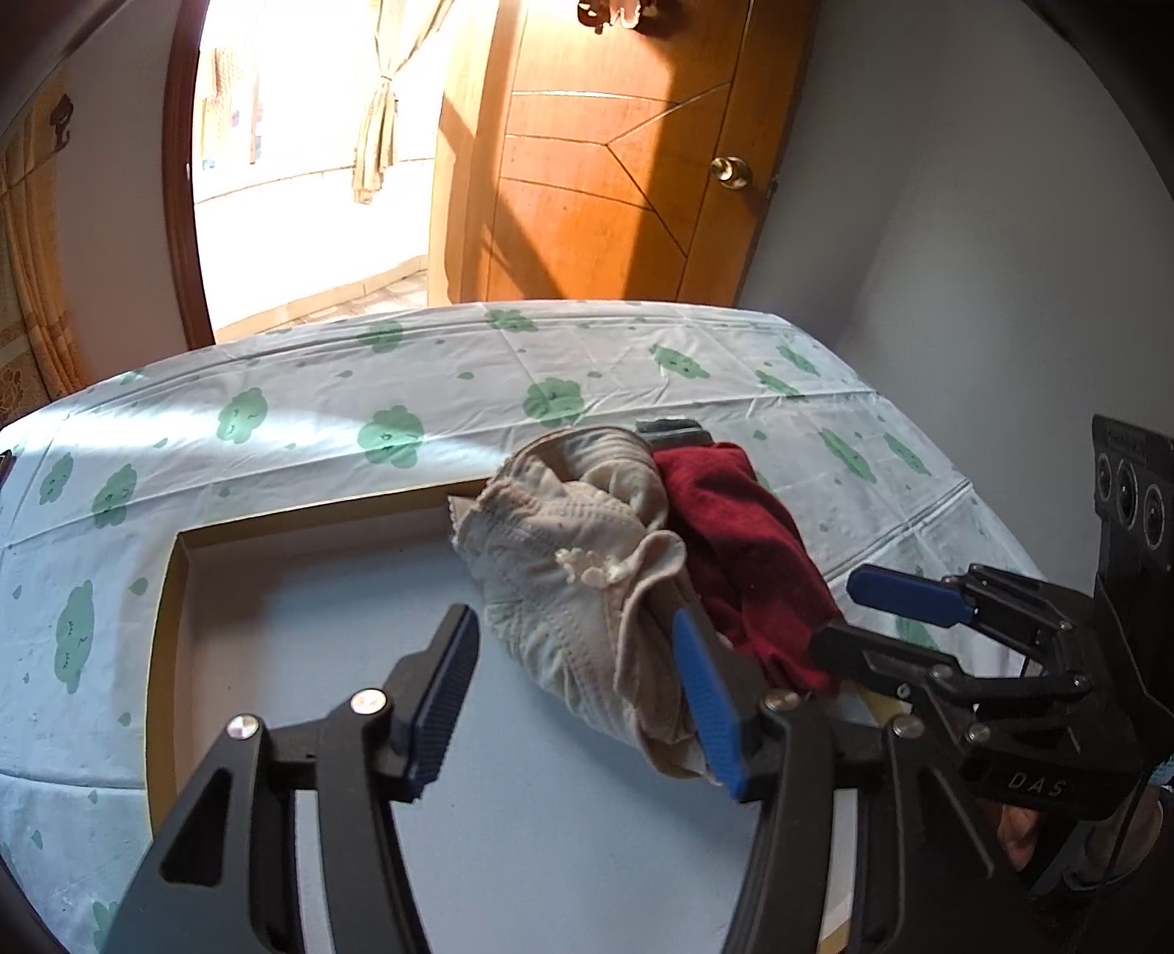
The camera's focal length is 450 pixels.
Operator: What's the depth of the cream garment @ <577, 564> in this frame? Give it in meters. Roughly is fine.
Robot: 0.15 meters
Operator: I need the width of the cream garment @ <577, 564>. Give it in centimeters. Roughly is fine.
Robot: 7 centimeters
